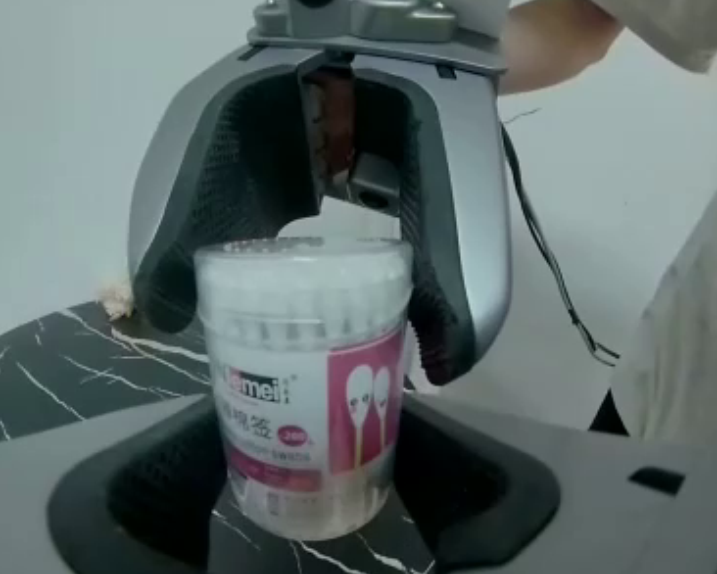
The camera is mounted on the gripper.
The distance from the camera to the spot at pixel x=281, y=488 comes out to 71mm.
Between the spot at pixel x=91, y=367 and the spot at pixel x=567, y=218, the one more in the foreground is the spot at pixel x=91, y=367.
The 3D distance between the spot at pixel x=91, y=367 and the spot at pixel x=281, y=488 comes to 480mm.
Along the camera's viewing axis, the spot at pixel x=296, y=355 is 61mm out.
Of the pair the spot at pixel x=298, y=93 and the spot at pixel x=167, y=257, the one farther out is the spot at pixel x=298, y=93.
Seen from the camera, the spot at pixel x=155, y=202 lies at a depth of 66mm.
The spot at pixel x=567, y=218 and the spot at pixel x=296, y=355 are 888mm apart.
